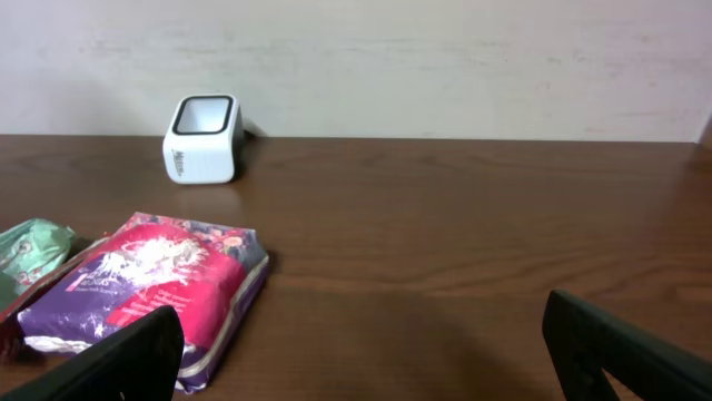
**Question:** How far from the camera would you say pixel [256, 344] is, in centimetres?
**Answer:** 27.5cm

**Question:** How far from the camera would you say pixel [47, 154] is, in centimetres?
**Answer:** 55.4cm

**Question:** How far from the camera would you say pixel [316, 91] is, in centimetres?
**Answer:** 56.6cm

